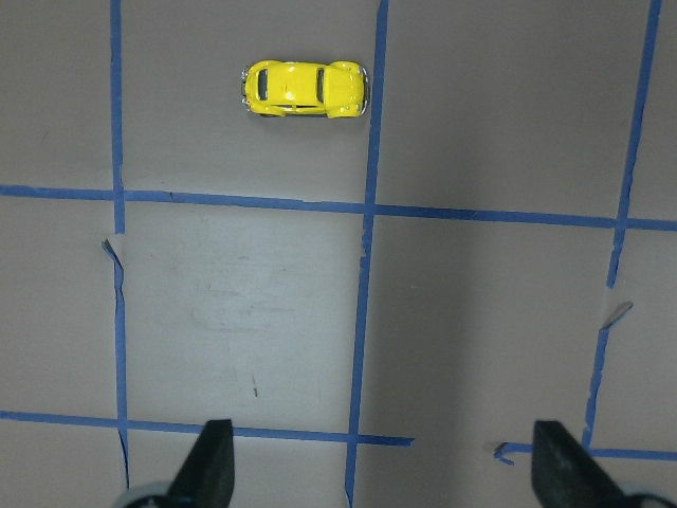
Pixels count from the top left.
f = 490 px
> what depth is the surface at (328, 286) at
48.5 centimeters
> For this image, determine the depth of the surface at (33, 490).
53.0 centimeters
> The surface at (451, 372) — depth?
49.8 centimeters
